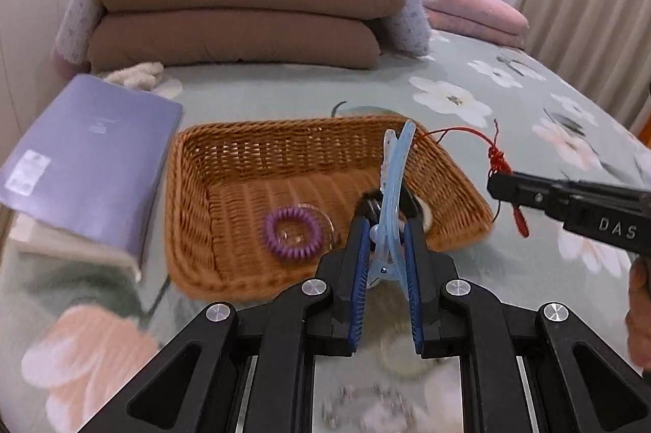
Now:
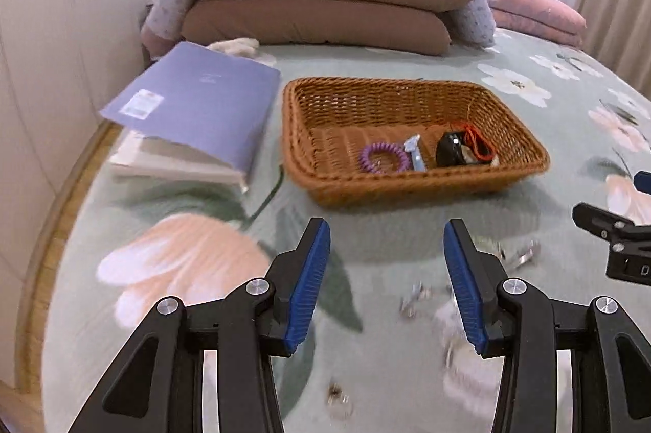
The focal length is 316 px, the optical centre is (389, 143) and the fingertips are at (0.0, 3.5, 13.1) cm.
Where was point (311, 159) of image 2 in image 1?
[206, 234]
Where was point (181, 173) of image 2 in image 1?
[76, 255]
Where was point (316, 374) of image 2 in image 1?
out of view
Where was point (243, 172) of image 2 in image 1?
[134, 255]
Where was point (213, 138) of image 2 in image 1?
[100, 212]
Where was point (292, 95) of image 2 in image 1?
[179, 155]
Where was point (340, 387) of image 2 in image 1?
out of view
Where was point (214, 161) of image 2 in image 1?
[101, 244]
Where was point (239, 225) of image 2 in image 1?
[137, 323]
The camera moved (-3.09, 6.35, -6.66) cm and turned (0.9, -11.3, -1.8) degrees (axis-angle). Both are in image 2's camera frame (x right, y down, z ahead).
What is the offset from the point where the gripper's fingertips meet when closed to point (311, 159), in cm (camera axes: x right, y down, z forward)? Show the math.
Match in image 1: (206, 234)
Lens distortion: too large to triangulate
Depth ≈ 32.3 cm
Right of the camera ≈ -8.2 cm
Down from the camera ≈ 1.7 cm
From the fingertips = (right, down, depth) - fingertips = (-8.2, 1.7, 32.3) - (0.0, 3.5, 13.1) = (-8.2, -1.8, 19.2) cm
Is that point where the fingertips would close? no
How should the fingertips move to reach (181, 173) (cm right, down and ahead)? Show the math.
Match in image 1: (76, 255)
Lens distortion: too large to triangulate
Depth ≈ 28.1 cm
Right of the camera ≈ -21.9 cm
Down from the camera ≈ 3.2 cm
From the fingertips = (right, down, depth) - fingertips = (-21.9, 3.2, 28.1) - (0.0, 3.5, 13.1) = (-21.9, -0.3, 15.0) cm
Is that point where the fingertips would close? no
